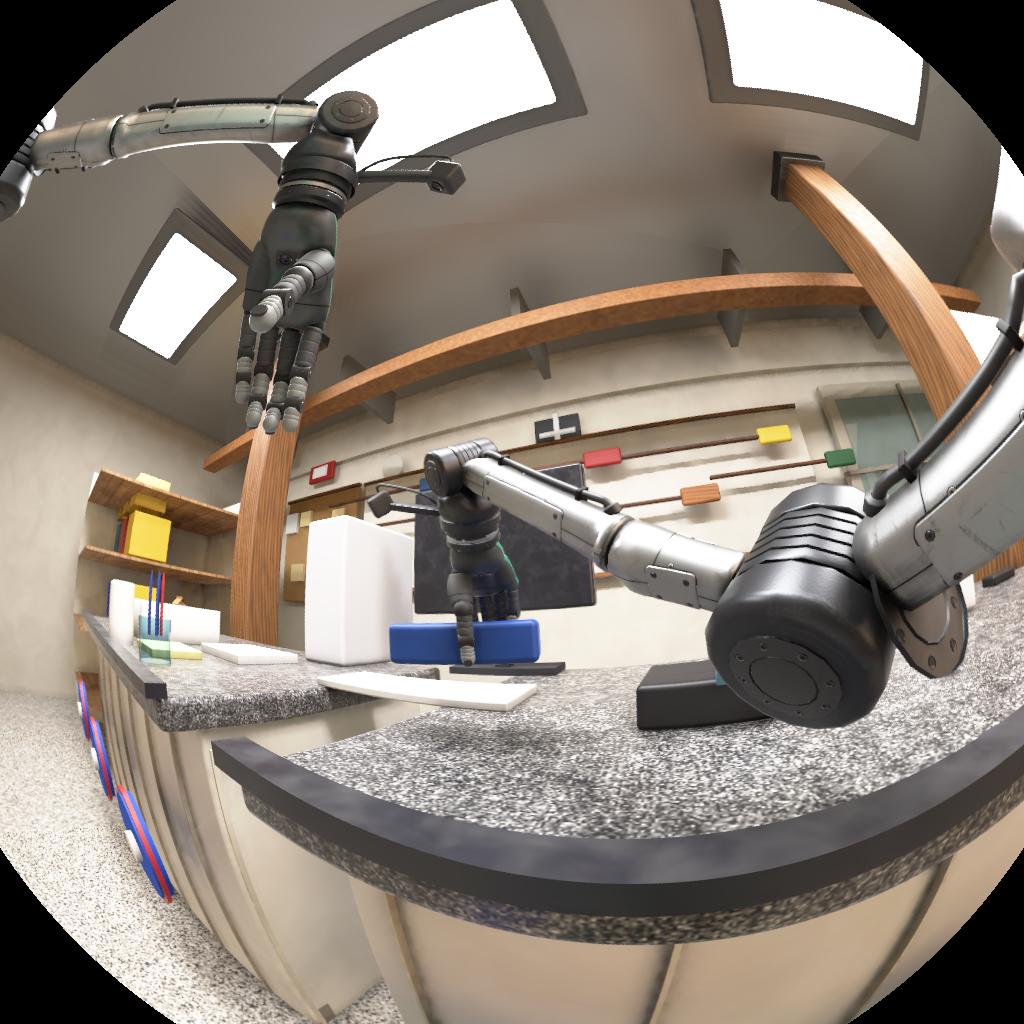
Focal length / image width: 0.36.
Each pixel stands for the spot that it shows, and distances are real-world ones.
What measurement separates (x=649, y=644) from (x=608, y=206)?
2.750 meters

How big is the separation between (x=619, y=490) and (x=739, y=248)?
199.0 centimetres

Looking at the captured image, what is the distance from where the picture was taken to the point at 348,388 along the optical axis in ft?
7.286

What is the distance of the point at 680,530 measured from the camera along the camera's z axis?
2225 millimetres

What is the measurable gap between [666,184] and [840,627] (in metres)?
2.449

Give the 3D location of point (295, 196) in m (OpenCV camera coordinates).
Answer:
(-0.151, -0.220, 0.158)

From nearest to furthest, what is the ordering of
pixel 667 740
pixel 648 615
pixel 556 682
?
1. pixel 667 740
2. pixel 556 682
3. pixel 648 615

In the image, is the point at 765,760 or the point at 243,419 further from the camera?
the point at 243,419

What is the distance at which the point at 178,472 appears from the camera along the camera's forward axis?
3198 mm

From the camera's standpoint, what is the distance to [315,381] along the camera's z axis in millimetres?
3063

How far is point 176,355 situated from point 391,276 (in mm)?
2182

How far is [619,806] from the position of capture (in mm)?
204

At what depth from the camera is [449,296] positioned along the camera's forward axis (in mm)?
2315

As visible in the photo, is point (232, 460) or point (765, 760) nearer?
point (765, 760)

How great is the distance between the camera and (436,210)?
1.614 metres

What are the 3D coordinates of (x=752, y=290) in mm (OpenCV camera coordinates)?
(1264, -1165, 1405)

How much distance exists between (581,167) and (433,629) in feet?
7.436

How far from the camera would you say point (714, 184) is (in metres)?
1.314

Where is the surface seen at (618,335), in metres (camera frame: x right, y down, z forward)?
(0.892, -1.478, 2.763)

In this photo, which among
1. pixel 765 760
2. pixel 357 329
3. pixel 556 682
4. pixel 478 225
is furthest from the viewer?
pixel 357 329

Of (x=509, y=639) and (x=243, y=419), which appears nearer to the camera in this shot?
(x=509, y=639)

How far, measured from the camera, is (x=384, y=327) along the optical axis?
254.2cm

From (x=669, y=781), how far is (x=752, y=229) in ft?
9.423
